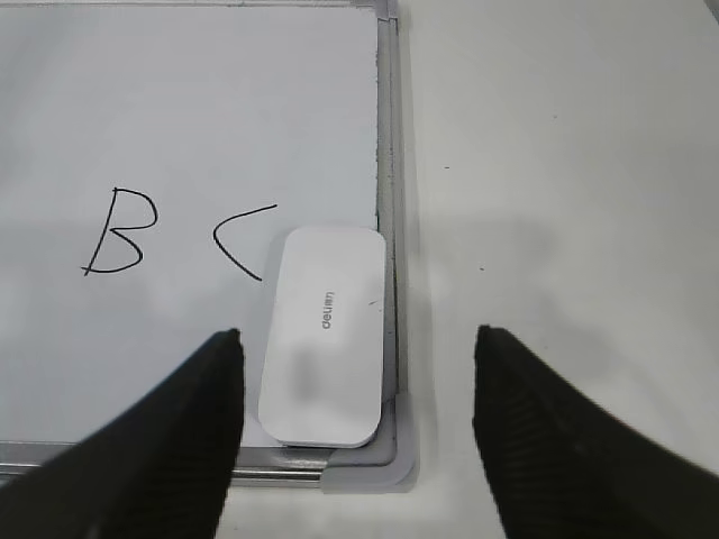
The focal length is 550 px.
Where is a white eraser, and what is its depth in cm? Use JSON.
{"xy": [327, 335], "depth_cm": 29.4}
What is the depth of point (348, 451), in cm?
28.5
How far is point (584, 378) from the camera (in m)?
0.322
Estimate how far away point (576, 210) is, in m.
0.394
